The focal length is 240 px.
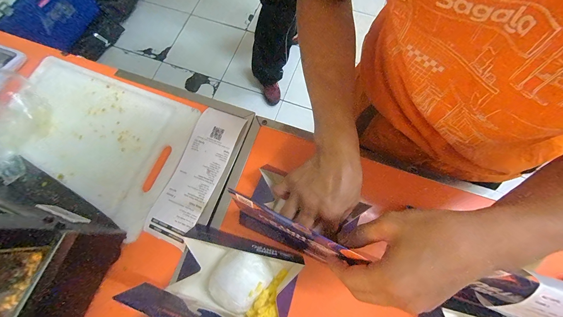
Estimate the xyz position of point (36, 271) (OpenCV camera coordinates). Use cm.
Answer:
(-24.7, 11.4, 24.0)

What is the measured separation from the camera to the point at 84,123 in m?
0.42

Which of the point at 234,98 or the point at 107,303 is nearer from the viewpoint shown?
the point at 107,303

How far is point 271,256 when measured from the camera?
0.34 m

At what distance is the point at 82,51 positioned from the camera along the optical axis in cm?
131.4

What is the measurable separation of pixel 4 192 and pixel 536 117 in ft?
2.15

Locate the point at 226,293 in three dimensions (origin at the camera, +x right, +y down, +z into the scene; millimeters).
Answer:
(-73, 178, 315)

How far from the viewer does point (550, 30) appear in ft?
0.55

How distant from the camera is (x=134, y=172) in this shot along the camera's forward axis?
39.8 cm

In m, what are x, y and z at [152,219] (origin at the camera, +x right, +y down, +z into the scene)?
(-0.203, 0.096, 0.375)

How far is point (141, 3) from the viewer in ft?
5.10

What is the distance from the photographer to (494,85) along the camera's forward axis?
0.698ft

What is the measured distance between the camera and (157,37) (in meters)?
1.57

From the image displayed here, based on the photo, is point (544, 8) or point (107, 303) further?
point (107, 303)

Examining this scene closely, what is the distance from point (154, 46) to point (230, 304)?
5.448ft

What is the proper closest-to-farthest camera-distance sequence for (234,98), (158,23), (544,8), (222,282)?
(544,8) < (222,282) < (234,98) < (158,23)

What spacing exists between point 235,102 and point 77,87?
36.82 inches

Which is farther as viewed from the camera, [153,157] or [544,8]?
[153,157]

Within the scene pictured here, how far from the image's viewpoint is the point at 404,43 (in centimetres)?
27.6

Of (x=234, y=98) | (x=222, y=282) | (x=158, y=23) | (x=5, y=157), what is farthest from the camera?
(x=158, y=23)

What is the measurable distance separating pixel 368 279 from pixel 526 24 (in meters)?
0.23

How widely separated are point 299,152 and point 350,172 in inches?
5.11

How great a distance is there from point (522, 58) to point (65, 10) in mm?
1743
